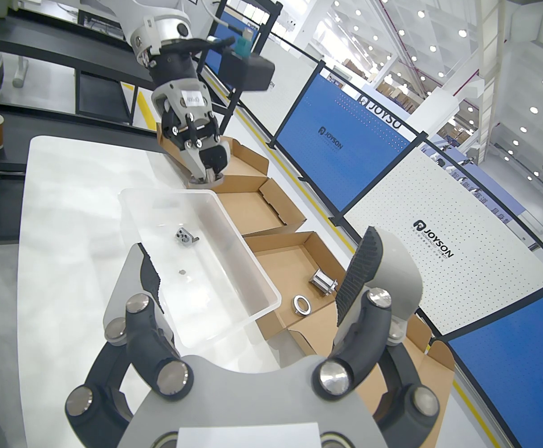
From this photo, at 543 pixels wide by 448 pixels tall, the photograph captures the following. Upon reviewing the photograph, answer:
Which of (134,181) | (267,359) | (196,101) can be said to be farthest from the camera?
(134,181)

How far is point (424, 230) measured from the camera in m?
0.78

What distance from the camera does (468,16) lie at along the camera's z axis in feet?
8.32

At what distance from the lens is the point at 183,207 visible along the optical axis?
1.552 ft

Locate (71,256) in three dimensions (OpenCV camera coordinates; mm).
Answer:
(-316, 53, 316)

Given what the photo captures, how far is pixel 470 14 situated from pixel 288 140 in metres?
3.79

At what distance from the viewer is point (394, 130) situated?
839 mm

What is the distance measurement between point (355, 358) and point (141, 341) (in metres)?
0.07

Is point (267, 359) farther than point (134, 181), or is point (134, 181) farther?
point (134, 181)

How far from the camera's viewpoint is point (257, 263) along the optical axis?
40.1cm

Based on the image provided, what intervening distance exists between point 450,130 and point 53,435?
233.17 inches

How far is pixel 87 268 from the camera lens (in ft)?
1.05

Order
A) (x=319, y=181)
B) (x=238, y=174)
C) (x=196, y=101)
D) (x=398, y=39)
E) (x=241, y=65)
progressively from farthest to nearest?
(x=398, y=39), (x=319, y=181), (x=238, y=174), (x=196, y=101), (x=241, y=65)

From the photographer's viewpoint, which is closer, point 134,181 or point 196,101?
point 196,101

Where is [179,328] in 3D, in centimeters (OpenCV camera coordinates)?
(-14.8, 17.0, 33.8)

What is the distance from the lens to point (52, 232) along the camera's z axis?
0.32m

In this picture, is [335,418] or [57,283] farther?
[57,283]

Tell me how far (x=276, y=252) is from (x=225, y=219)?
0.21 m

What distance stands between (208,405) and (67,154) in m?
0.60

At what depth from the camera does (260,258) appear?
1.831 ft

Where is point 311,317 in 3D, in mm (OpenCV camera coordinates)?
(74, 181, 410)

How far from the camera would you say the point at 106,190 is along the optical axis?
0.42m

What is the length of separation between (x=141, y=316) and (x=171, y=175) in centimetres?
55.9
